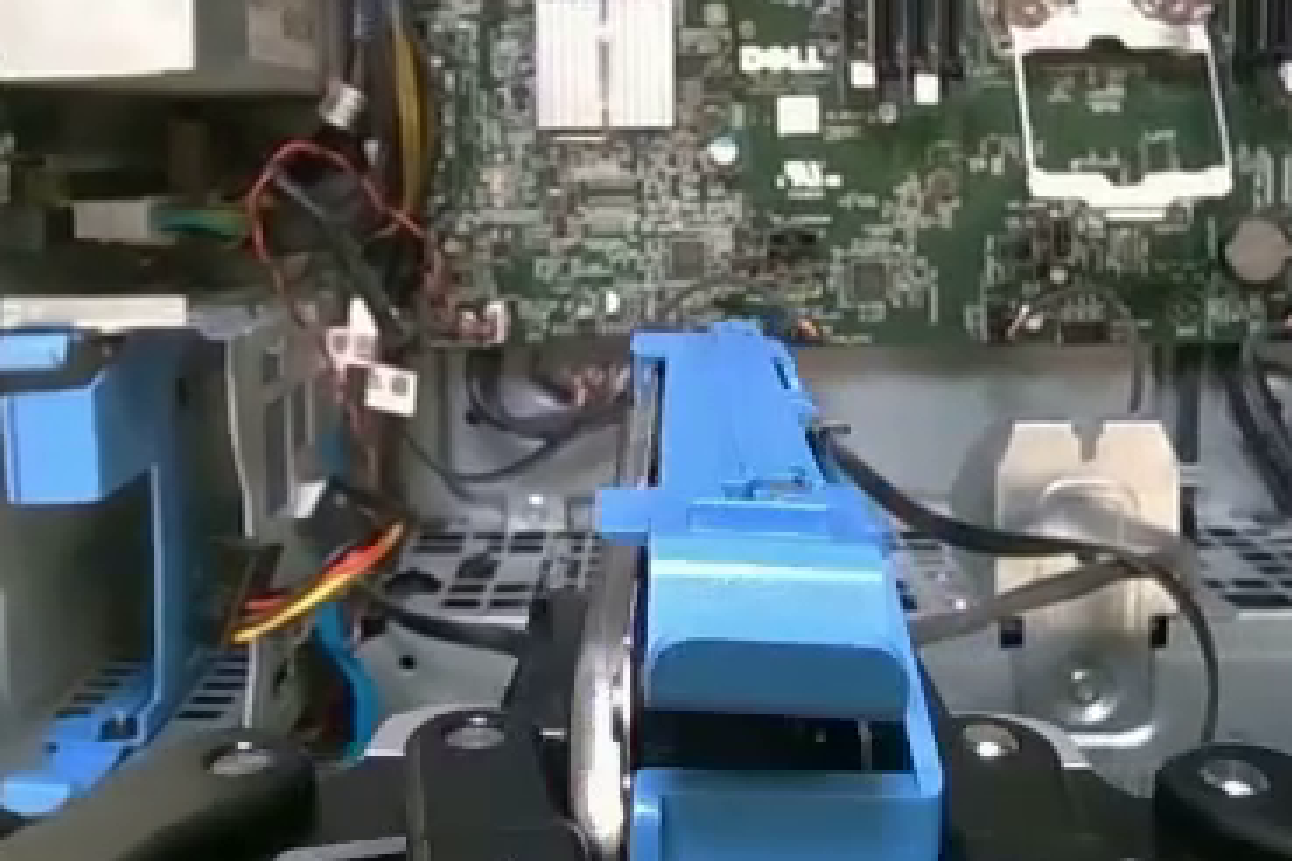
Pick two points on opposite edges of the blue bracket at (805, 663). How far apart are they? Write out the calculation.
Actual size ≈ 2.1 cm
Edge pixels: (644, 677), (916, 655)
Size in the image = √((916 - 644)² + (677 - 655)²) = 273 px
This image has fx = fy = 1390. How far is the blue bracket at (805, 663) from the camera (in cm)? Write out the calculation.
Distance from the camera = focal length · actual size / size in the image = 1390 · 2.1 / 273 = 10.7 cm
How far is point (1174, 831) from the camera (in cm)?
10.5
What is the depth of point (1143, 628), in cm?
37.2
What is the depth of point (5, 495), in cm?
35.1
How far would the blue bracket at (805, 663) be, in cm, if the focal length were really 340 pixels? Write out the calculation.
Distance from the camera = focal length · actual size / size in the image = 340 · 2.1 / 273 = 2.6 cm
